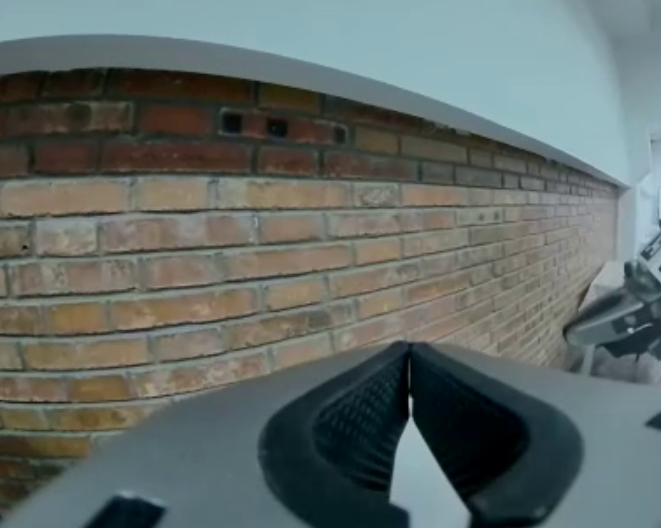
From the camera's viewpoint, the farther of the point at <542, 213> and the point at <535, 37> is the point at <542, 213>.
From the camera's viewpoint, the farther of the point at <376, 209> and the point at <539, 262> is the point at <539, 262>.
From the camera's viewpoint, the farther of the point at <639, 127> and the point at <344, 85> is the point at <639, 127>.
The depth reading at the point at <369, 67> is 32.3cm.
